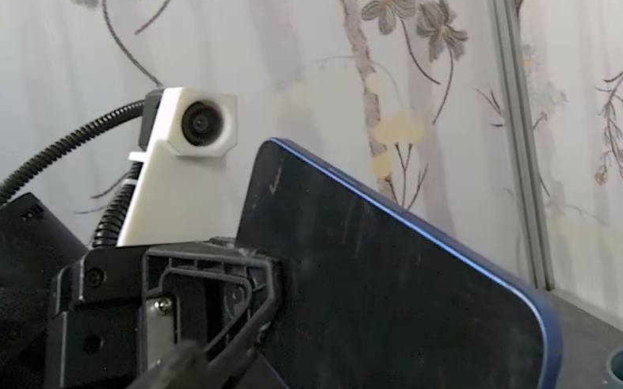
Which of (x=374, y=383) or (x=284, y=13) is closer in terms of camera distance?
(x=374, y=383)

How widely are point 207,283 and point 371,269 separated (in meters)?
0.10

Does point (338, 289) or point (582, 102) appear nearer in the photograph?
point (338, 289)

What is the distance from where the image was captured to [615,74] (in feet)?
2.23

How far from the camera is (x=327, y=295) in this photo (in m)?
0.19

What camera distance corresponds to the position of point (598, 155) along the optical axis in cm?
75.8

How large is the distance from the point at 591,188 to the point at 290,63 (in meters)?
0.50

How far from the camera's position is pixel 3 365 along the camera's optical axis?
0.34 meters

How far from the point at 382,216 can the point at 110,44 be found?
1.994 ft

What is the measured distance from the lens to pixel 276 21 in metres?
0.74

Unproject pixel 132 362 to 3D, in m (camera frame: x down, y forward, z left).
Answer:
(0.061, 0.267, 0.069)

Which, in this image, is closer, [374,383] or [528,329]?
[528,329]

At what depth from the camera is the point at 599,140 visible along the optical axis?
29.47 inches

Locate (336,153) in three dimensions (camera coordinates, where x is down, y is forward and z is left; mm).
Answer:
(-58, 816, -41)

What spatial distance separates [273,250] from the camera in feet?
0.73

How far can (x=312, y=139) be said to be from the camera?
0.80 meters

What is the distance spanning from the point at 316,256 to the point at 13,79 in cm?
59.0
